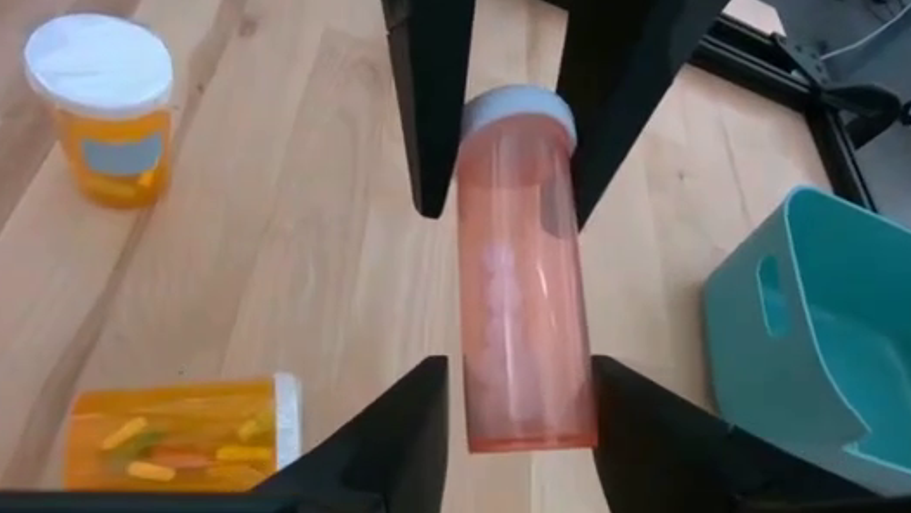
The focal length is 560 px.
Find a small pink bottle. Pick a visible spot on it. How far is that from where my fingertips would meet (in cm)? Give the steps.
Where the fingertips would meet: at (516, 375), depth ≈ 10.9 cm
Small pink bottle: at (525, 340), depth ≈ 9.2 cm
Forward = object depth - fingertip depth = 9.2 - 10.9 = -1.7 cm
Right of the fingertips ≈ 0.0 cm
Down from the fingertips ≈ -0.9 cm
Straight-line distance = √(forward² + right² + down²) = √((-1.7)² + 0.0² + (-0.9)²) = 1.9 cm
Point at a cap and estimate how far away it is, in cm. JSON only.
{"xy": [99, 68], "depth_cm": 19.6}
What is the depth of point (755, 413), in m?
0.286
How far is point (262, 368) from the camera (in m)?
0.232
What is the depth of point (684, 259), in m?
0.367
